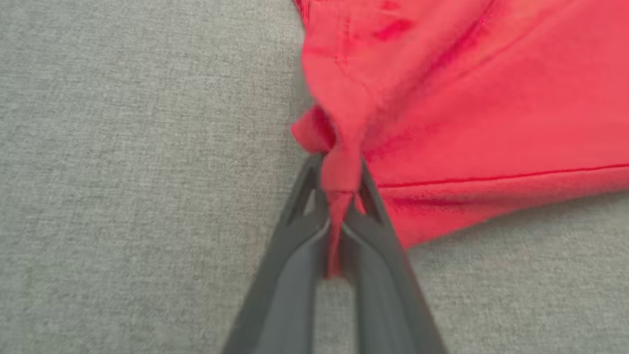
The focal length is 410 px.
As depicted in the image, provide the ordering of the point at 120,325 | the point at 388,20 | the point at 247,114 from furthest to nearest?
1. the point at 388,20
2. the point at 247,114
3. the point at 120,325

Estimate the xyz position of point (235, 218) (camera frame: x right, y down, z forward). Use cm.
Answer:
(-2.8, 1.4, 14.2)

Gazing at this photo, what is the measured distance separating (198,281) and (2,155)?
0.277ft

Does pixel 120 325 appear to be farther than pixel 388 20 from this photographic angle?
No

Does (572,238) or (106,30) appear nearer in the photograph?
(572,238)

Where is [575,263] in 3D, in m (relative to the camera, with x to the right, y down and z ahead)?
(0.102, 0.034, 0.156)

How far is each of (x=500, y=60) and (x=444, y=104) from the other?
0.163ft

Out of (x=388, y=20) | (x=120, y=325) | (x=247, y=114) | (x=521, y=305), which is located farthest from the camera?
(x=388, y=20)

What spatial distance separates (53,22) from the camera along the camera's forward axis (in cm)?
18.1

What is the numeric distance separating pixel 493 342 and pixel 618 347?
0.050 meters

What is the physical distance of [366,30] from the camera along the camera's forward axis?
8.01 inches

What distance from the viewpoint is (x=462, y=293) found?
14.3 centimetres

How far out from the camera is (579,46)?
227 mm

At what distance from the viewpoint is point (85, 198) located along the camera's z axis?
137 millimetres

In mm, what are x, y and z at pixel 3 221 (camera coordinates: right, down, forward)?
(-99, 14, 128)

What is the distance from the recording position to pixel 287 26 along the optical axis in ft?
0.672

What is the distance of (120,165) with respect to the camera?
0.477ft

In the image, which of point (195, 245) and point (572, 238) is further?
point (572, 238)

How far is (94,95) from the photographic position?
0.527ft

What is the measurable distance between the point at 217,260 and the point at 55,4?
0.514ft

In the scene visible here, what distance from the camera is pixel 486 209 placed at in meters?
0.162

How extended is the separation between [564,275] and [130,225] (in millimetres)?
158

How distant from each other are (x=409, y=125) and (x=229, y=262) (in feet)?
0.302
